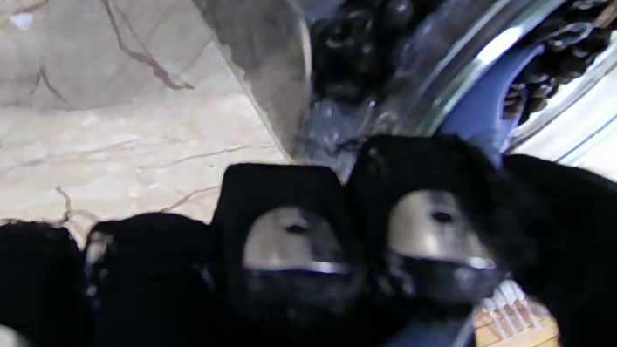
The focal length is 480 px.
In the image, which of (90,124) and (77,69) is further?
(90,124)

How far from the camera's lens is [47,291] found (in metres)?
0.07

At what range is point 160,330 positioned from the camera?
7.2 cm

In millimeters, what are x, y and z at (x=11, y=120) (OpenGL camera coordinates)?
(-139, 25, -204)

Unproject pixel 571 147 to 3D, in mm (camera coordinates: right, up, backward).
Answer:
(79, 8, -160)

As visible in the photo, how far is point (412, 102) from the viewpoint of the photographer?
10.0 centimetres

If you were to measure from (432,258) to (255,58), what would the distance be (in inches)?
2.62

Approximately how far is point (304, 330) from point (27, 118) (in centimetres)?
18.8

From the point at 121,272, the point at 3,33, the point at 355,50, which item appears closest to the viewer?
the point at 121,272

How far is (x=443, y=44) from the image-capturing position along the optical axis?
0.09 meters

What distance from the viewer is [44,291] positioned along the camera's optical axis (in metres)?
0.07

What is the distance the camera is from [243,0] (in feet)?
0.39

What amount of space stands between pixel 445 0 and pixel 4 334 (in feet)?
0.31

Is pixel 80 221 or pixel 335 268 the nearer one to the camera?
pixel 335 268

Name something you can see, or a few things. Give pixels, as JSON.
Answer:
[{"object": "blue scoop", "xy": [484, 109]}]

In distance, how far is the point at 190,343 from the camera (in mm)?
73

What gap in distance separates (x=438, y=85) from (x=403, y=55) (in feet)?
0.03

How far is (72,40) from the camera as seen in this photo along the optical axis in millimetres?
190
